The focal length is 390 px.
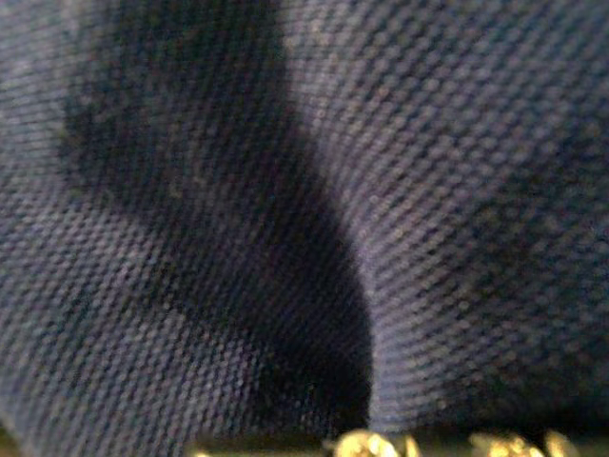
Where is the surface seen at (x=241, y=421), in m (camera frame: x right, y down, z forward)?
(-0.012, 0.035, 0.067)

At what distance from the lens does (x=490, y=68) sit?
0.054 metres

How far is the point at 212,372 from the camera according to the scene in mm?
68

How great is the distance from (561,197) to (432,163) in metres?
0.019

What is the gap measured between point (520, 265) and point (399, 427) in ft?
0.108

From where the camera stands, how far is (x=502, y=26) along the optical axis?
0.053m

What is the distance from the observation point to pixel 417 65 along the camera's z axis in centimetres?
5.6

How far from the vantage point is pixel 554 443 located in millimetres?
65

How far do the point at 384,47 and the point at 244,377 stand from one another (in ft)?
0.197

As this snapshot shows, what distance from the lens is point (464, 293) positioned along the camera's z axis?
61mm

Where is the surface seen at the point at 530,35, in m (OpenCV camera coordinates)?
(0.031, -0.026, 0.053)

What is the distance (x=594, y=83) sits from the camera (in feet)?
0.174

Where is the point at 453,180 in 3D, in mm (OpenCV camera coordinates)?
(22, -7, 57)

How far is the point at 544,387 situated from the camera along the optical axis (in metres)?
0.063

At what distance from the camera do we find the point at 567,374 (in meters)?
0.062
